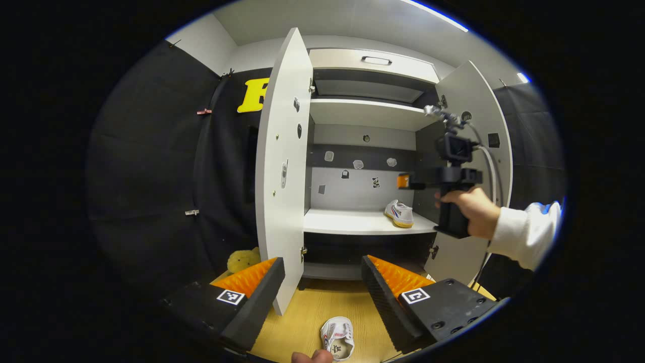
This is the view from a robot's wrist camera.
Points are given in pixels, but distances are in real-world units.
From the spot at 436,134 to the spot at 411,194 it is 354 millimetres.
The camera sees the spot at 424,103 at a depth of 513 millimetres.
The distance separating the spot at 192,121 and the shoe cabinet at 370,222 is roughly 1129 millimetres.
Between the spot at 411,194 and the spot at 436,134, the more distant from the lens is the spot at 411,194.
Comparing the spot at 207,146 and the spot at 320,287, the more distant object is the spot at 207,146.
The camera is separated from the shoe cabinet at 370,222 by 537 millimetres.
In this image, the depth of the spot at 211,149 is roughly 833 millimetres.
